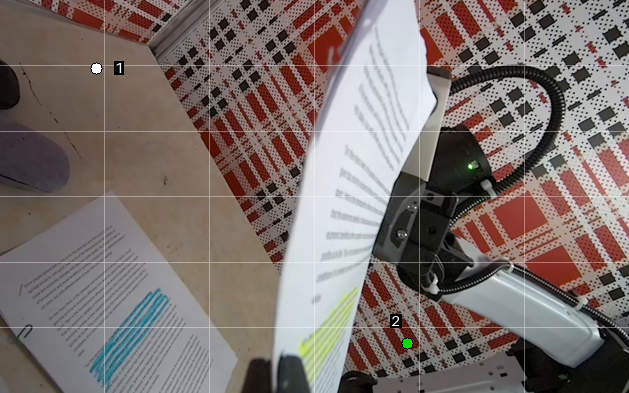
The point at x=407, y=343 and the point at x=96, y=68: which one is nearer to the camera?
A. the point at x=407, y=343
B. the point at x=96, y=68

B

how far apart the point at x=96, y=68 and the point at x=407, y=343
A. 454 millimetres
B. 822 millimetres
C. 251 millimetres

B

